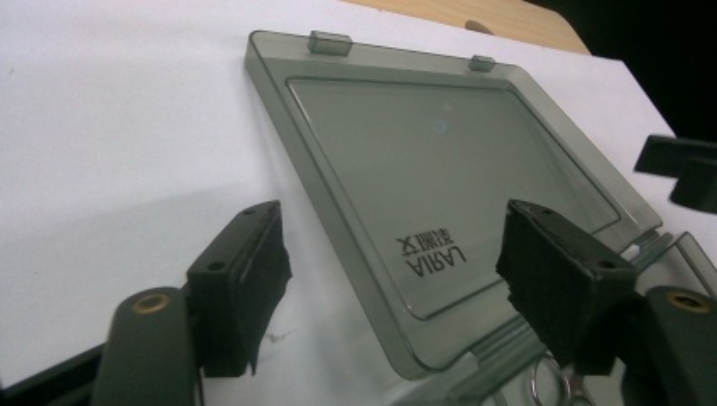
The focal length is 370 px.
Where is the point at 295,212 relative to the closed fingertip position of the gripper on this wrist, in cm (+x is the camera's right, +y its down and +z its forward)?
(-3.2, -0.4, 1.4)

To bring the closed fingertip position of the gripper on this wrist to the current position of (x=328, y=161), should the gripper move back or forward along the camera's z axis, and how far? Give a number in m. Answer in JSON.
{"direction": "forward", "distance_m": 0.025}

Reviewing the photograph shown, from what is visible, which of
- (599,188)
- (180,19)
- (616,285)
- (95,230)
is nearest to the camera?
(616,285)

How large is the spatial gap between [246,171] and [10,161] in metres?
0.059

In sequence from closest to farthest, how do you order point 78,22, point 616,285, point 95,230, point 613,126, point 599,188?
point 616,285 → point 95,230 → point 78,22 → point 599,188 → point 613,126

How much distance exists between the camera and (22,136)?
96 mm

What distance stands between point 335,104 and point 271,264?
9.8cm

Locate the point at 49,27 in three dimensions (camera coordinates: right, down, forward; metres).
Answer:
(-0.095, -0.054, 0.112)

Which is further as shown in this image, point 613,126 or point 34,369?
point 613,126

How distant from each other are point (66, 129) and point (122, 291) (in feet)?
0.162

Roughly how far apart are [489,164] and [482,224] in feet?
0.138

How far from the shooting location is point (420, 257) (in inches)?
5.49

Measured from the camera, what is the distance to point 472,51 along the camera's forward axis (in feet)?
0.833

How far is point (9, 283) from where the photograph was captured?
82mm

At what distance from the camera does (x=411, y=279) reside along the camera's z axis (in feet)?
0.428

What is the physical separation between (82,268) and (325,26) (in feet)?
0.485

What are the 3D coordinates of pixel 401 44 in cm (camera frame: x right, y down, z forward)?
(2.5, -9.1, 21.1)

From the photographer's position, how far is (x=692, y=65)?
27.79 inches

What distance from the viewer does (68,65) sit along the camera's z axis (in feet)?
0.361

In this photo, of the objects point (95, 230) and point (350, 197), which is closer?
point (95, 230)

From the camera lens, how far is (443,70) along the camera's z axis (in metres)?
0.221

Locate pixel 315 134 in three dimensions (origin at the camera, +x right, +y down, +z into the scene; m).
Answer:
(-0.017, -0.027, 0.144)

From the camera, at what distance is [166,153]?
114 millimetres

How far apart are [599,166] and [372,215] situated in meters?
0.214

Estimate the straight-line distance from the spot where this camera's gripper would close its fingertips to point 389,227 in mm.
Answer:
28

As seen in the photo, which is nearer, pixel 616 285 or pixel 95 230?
pixel 616 285

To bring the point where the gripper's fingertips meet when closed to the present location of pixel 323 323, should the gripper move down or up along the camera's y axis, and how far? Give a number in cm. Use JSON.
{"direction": "down", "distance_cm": 3.0}
